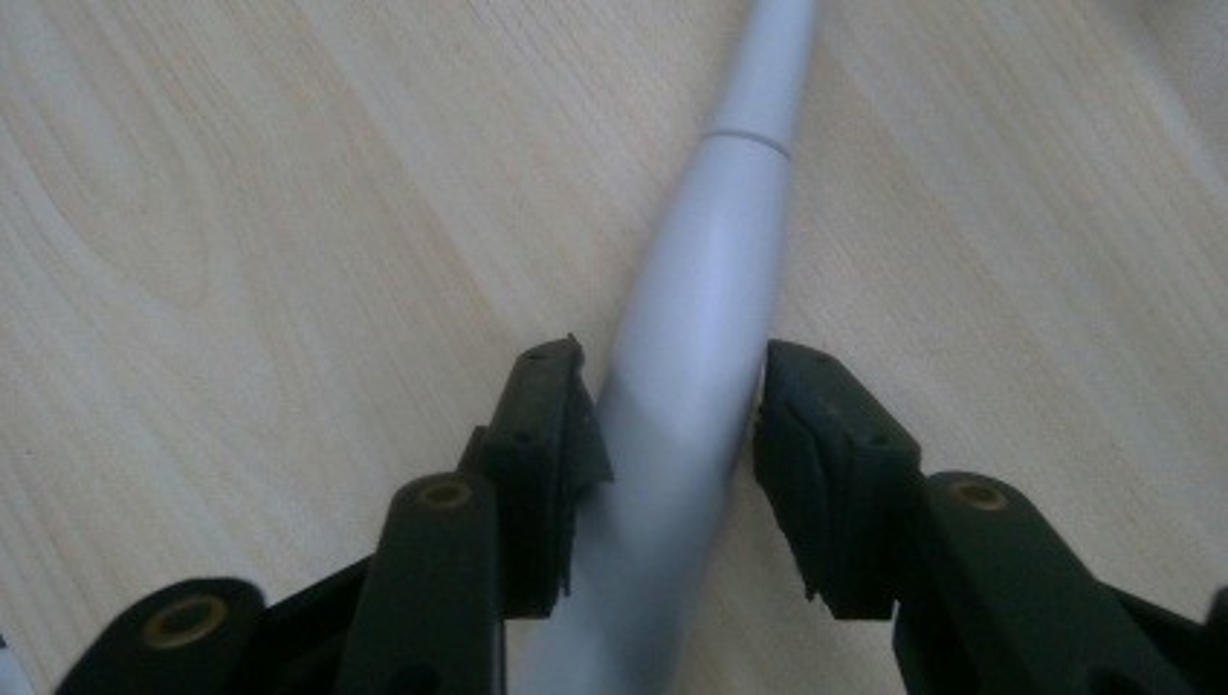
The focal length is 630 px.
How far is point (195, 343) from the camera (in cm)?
12.3
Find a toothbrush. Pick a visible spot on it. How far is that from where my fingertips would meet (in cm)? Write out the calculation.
Where the fingertips would meet: pixel (662, 383), depth ~ 11.2 cm
Toothbrush: pixel (676, 401), depth ~ 8.6 cm
Forward = object depth - fingertip depth = 8.6 - 11.2 = -2.6 cm
Right of the fingertips ~ 0.0 cm
Down from the fingertips ~ 0.1 cm
Straight-line distance = sqrt(forward**2 + right**2 + down**2) = sqrt((-2.6)**2 + 0.0**2 + 0.1**2) = 2.6 cm
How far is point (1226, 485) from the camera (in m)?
0.118
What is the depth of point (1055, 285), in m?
0.121
